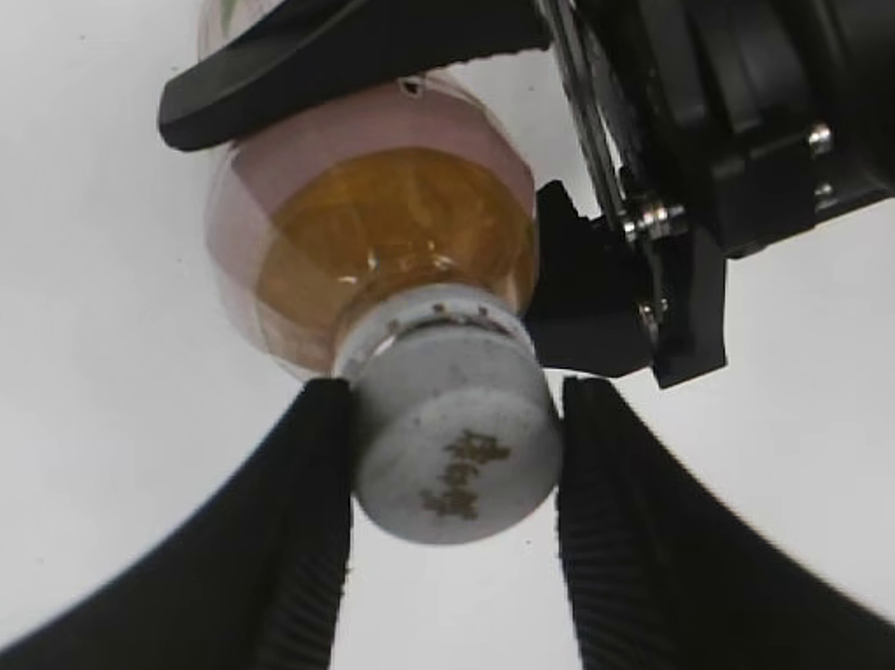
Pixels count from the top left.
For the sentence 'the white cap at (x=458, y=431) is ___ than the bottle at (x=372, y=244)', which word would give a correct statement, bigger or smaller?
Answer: Smaller
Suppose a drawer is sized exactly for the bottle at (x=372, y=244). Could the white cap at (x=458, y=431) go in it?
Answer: Yes
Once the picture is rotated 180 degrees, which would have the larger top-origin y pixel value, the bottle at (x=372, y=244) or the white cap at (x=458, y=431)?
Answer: The bottle
